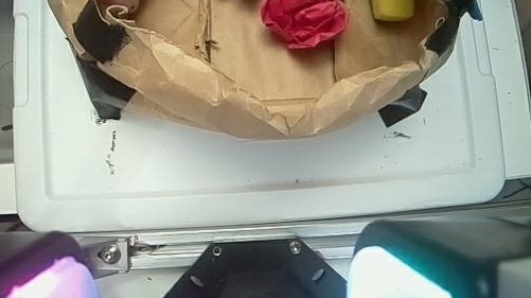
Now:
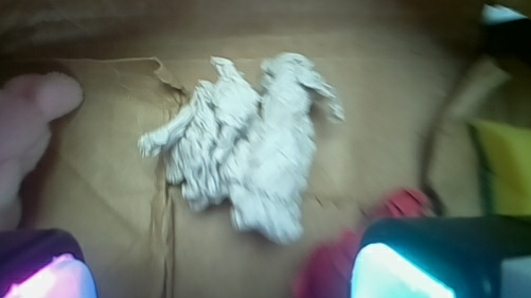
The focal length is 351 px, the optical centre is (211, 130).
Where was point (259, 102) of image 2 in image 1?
out of view
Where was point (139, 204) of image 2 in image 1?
out of view
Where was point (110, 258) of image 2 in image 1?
[180, 19]
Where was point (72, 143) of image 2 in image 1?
out of view
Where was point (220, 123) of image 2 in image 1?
out of view
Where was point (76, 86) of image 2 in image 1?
out of view
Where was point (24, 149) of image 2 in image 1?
out of view
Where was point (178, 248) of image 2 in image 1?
[212, 14]
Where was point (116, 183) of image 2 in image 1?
out of view
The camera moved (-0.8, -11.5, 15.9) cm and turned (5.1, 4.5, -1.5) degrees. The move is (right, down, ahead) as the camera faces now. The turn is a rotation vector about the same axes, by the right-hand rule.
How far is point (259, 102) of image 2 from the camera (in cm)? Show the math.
Match in image 1: out of view, so can't triangulate
Depth by eye ≈ 12.1 cm
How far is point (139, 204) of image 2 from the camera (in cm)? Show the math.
Match in image 1: out of view, so can't triangulate
Depth by eye ≈ 13.6 cm
